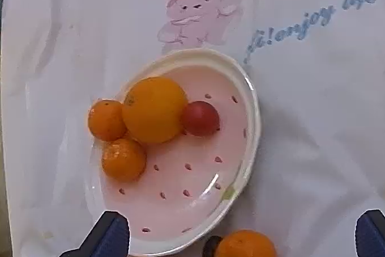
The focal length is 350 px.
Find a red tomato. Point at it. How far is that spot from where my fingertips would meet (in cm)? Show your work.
Where the fingertips would meet: pixel (245, 219), depth ≈ 12.9 cm
Red tomato: pixel (201, 118), depth ≈ 29.6 cm
Forward = object depth − fingertip depth = 29.6 − 12.9 = 16.7 cm
Right of the fingertips ≈ -3.6 cm
Down from the fingertips ≈ -4.1 cm
Distance = √(forward² + right² + down²) = √(16.7² + (-3.6)² + (-4.1)²) = 17.6 cm
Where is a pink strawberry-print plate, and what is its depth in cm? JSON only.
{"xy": [200, 206], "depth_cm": 28.5}
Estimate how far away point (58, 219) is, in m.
0.344
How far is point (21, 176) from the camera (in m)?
0.401
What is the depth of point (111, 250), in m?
0.098
